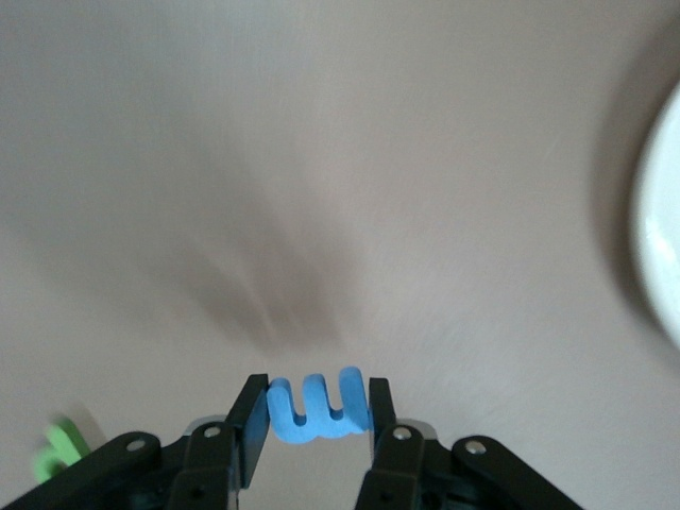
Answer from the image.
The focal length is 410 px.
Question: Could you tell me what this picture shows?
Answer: A black two-fingered gripper holds a blue wavy letter shape above a pale surface, with a green piece at the lower left and part of a round white object at the right edge.

Question: How far apart are the blue foam m-like letter at (317,405) and the point at (474,74) in real space, point to point? Reply in plain English.
Answer: 15.9 centimeters or so.

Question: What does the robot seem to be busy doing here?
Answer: Picking up or moving toy letters

Question: Quick one: depth of the blue foam m-like letter at (317,405)? Reply in plain English.
Answer: 15.0 centimeters from the camera.

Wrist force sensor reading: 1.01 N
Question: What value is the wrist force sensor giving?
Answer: The wrist force sensor reads 1.01 N.

Question: Can you tell how far the point at (604,211) is from the camera? Reply in plain English.
Answer: Maybe 20.2 centimeters.

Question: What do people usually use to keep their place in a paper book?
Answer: A bookmark

